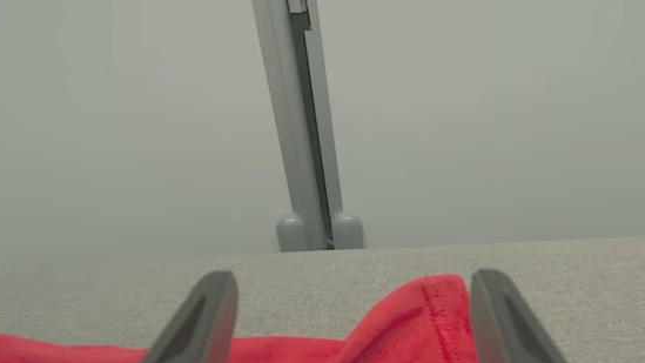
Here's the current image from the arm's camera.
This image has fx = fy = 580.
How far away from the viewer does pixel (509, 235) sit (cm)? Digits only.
71.9
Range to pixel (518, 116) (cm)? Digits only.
65.7
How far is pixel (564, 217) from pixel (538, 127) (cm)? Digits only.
12.3
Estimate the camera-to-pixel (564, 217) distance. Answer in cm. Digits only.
69.8
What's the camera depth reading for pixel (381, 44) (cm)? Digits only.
65.1
